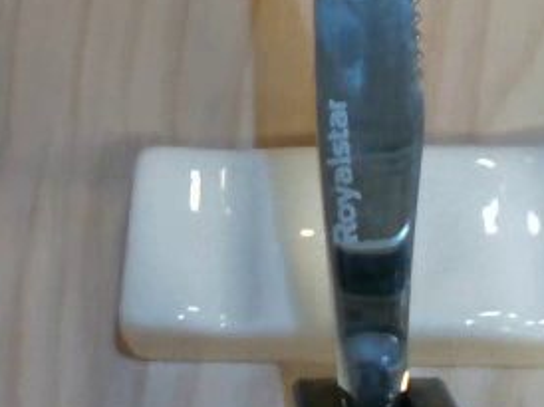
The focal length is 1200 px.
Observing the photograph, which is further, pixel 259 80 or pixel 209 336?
pixel 259 80

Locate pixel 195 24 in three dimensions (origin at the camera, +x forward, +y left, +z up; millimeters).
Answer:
(283, 18, 42)

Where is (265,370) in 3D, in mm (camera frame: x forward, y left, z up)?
(254, 1, -35)

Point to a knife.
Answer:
(366,64)

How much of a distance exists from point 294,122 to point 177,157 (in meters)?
0.034

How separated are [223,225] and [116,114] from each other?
46mm

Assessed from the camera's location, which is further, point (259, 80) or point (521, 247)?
point (259, 80)

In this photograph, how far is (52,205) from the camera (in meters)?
0.269

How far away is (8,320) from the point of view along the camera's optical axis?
261mm

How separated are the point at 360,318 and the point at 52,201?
0.123m

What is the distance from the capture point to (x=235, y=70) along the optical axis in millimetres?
279

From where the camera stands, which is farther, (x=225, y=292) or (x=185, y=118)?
(x=185, y=118)

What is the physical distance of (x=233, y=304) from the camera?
0.801 feet

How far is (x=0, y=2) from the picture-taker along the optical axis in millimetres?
287

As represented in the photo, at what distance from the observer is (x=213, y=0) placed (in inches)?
11.22

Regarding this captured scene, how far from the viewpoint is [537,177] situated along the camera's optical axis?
0.249 meters

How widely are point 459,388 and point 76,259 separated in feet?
0.285

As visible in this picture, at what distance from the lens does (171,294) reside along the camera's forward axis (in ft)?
0.802
